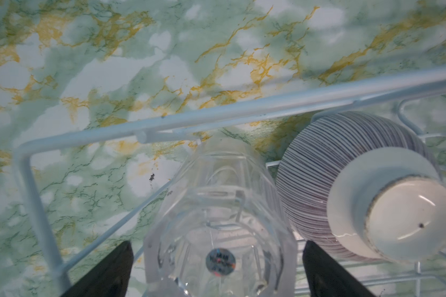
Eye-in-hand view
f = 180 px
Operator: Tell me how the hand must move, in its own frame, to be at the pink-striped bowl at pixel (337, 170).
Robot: Right: 7.9 cm, up: 2.3 cm, forward: 3.4 cm.
